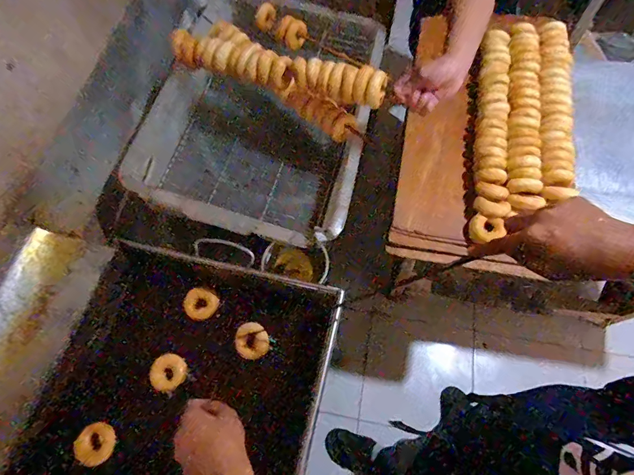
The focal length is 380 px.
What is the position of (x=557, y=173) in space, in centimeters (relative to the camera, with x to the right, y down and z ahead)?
(50.5, -13.5, 80.3)

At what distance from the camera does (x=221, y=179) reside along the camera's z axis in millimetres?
920

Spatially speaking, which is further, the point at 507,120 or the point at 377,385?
the point at 377,385

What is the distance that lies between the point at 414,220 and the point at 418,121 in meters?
0.258

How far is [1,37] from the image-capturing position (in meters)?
0.664

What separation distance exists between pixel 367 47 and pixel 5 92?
0.808 metres

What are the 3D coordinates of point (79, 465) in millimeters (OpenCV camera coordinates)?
(-412, 396, 663)

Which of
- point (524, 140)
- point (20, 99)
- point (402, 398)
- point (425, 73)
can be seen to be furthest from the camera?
point (402, 398)

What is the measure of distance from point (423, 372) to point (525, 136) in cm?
86.7

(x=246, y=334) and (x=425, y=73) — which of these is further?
(x=425, y=73)

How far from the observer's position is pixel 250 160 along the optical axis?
932 millimetres

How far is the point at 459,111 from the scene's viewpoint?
0.923 m

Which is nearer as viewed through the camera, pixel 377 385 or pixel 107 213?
pixel 107 213

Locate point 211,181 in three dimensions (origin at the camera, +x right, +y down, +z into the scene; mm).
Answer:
(-257, -135, 928)

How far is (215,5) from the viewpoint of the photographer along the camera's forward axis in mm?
1066

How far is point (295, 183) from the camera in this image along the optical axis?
35.43 inches

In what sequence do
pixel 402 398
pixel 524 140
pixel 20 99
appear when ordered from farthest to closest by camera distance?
pixel 402 398 > pixel 524 140 > pixel 20 99

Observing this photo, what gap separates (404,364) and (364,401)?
195 mm

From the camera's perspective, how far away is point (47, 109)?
0.739m

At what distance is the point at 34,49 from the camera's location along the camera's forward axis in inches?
27.99

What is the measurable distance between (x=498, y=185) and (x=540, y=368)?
2.831 ft

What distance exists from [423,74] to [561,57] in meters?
0.330

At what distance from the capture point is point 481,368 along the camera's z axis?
133.5cm
